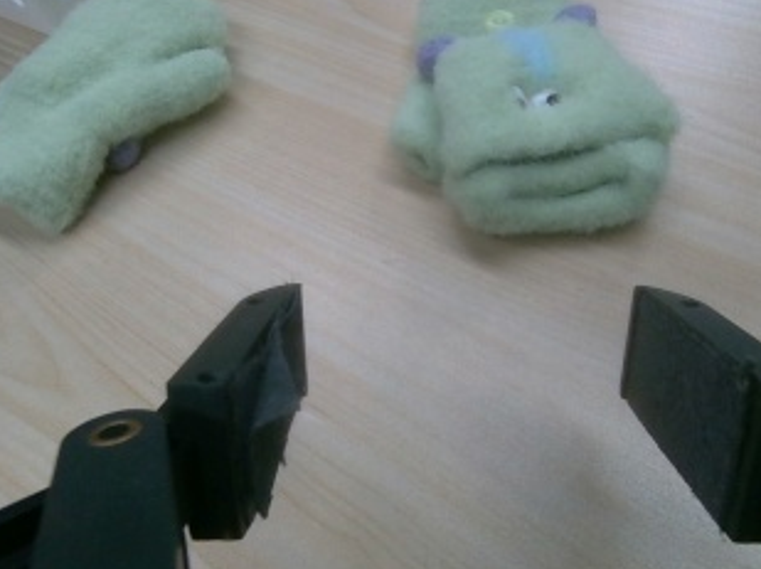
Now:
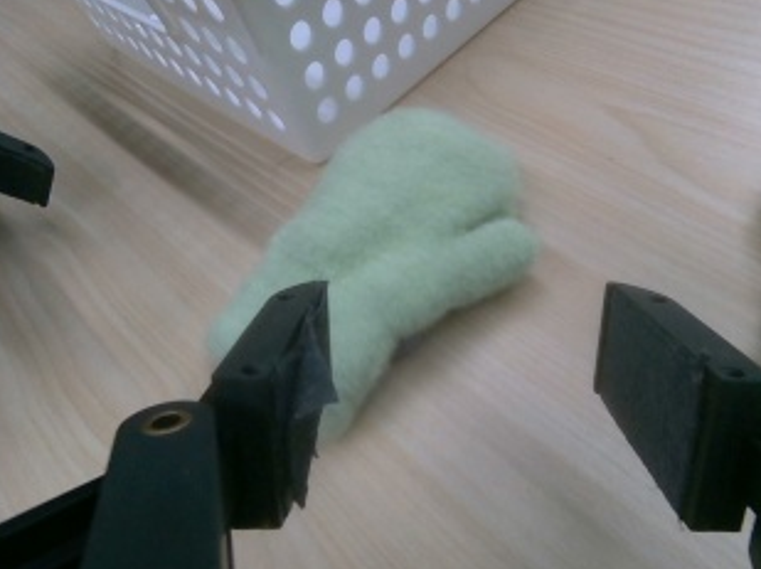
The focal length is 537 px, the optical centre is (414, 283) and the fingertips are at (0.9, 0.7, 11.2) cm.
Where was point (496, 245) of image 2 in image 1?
[188, 65]
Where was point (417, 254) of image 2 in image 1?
[121, 77]
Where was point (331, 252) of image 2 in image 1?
[48, 84]
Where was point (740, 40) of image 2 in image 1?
out of view
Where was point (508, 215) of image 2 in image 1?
[206, 48]
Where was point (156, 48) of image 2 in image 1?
out of view
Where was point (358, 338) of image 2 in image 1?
[64, 141]
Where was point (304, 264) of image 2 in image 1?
[25, 96]
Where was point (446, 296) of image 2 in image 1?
[144, 105]
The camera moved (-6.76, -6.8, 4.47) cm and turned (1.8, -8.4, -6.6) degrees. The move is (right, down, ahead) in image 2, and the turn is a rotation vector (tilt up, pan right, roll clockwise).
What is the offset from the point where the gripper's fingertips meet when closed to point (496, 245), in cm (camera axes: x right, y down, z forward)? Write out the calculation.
In image 1: (188, 65)
Lens distortion: small
Without the rotation = (188, 65) rotated by (-1.8, 8.4, 6.6) degrees = (301, 75)
Disparity in x = 301 − 496 = -195 px
Pixels from centre = 301 − 414 = -113 px
Depth = (focal length × move right − pixels from centre × move ahead) / disparity = (537 × (-6.76) − (-113) × 4.47) / (-195) = (-3630.12 − (-505.11)) / (-195) = -3125.01 / (-195) = 16.0 cm
Right of the camera = (x − centre x) × depth / focal length = (496 − 414) × 16.0 / 537 = 2.4 cm
Down from the camera = (y − centre y) × depth / focal length = (245 − 283) × 16.0 / 537 = -1.1 cm
Offset = (right, down, depth) − fingertips = (2.4, -1.1, 16.0) − (0.9, 0.7, 11.2) = (1.5, -1.8, 4.8) cm
Between the fingers? no
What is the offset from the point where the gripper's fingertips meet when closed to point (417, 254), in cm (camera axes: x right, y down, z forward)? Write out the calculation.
In image 1: (121, 77)
Lens distortion: small
Without the rotation = (121, 77) rotated by (-1.8, 8.4, 6.6) degrees = (241, 83)
Disparity in x = 241 − 417 = -176 px
Pixels from centre = 241 − 414 = -173 px
Depth = (focal length × move right − pixels from centre × move ahead) / disparity = (537 × (-6.76) − (-173) × 4.47) / (-176) = (-3630.12 − (-773.31)) / (-176) = -2856.81 / (-176) = 16.2 cm
Right of the camera = (x − centre x) × depth / focal length = (417 − 414) × 16.2 / 537 = 0.1 cm
Down from the camera = (y − centre y) × depth / focal length = (254 − 283) × 16.2 / 537 = -0.9 cm
Offset = (right, down, depth) − fingertips = (0.1, -0.9, 16.2) − (0.9, 0.7, 11.2) = (-0.8, -1.6, 5.0) cm
Between the fingers? no
